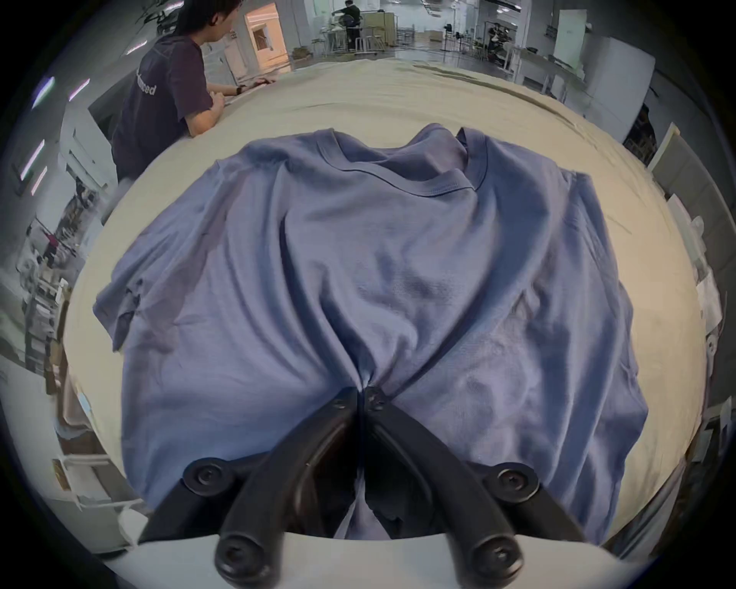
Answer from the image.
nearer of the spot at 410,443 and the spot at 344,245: The spot at 410,443
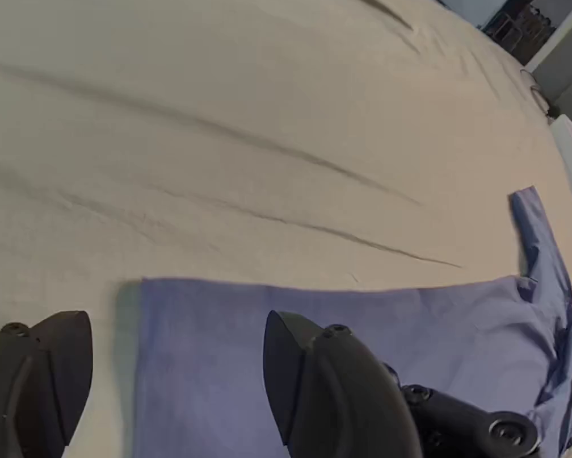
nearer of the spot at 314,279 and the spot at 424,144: The spot at 314,279
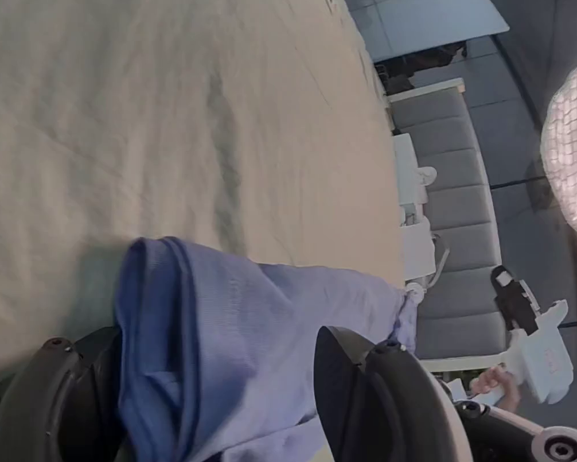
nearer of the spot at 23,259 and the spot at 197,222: The spot at 23,259
